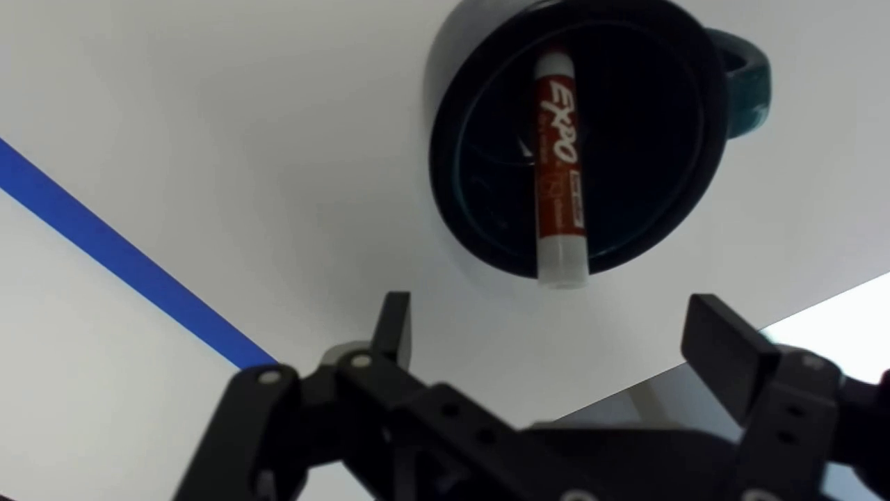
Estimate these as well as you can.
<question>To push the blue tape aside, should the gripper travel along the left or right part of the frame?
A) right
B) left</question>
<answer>B</answer>
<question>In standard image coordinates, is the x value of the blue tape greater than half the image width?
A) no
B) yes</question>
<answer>A</answer>
